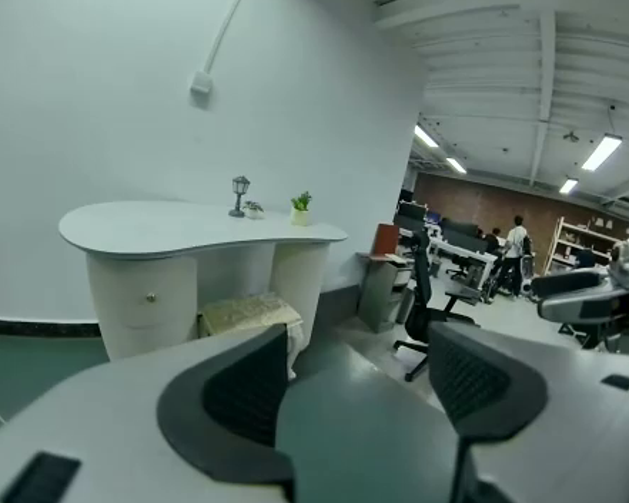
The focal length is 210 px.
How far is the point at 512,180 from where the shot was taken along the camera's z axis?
3835mm

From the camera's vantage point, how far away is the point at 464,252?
10.604 ft

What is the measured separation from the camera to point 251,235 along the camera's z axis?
81.9 cm

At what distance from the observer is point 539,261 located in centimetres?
376.0

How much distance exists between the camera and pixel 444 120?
9.304 ft

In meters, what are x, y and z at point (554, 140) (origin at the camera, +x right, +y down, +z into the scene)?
(3.600, -1.629, 1.728)

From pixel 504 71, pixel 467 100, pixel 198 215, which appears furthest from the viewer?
pixel 467 100

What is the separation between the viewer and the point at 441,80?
1.847 metres

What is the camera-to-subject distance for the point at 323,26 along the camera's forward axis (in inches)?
39.19

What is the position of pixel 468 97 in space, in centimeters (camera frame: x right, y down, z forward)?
(199.5, -206.9, 194.8)

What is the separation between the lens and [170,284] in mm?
669

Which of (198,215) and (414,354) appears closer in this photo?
(198,215)

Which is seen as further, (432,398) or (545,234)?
(545,234)

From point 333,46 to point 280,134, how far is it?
2.531 ft

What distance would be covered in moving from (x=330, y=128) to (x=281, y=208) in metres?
0.669

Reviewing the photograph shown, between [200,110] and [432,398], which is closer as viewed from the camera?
[200,110]

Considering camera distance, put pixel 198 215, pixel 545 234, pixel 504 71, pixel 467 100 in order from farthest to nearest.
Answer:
pixel 545 234, pixel 467 100, pixel 504 71, pixel 198 215

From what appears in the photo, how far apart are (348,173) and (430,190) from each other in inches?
180.82

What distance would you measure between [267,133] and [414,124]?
1722mm

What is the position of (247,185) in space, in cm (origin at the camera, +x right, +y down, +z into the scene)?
(-32.4, -30.1, 99.8)

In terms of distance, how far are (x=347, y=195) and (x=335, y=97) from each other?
78.7 centimetres

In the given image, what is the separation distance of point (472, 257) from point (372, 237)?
237.1 centimetres

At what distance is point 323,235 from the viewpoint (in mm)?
1036
